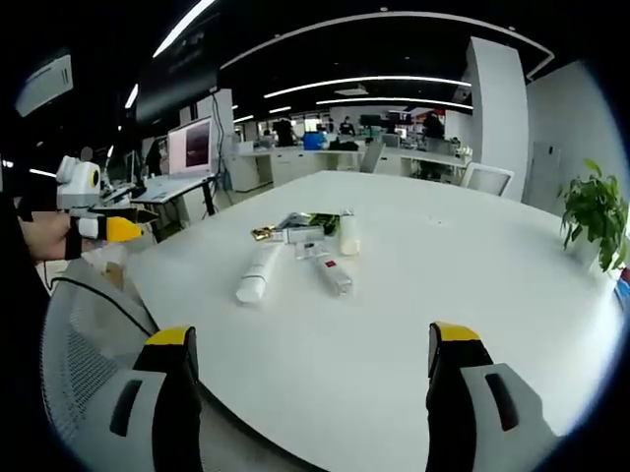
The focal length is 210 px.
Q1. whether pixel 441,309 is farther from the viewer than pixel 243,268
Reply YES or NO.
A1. NO

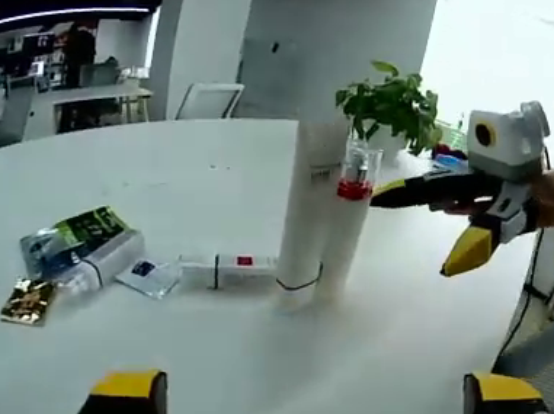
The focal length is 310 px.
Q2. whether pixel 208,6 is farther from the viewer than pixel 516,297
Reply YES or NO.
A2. YES

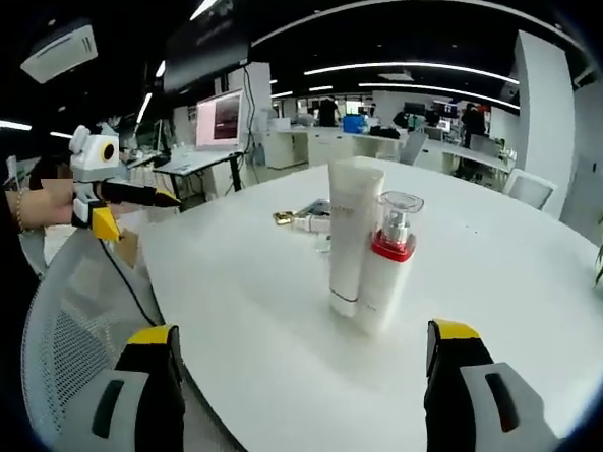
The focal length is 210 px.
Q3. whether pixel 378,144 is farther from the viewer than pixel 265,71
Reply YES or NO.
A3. NO

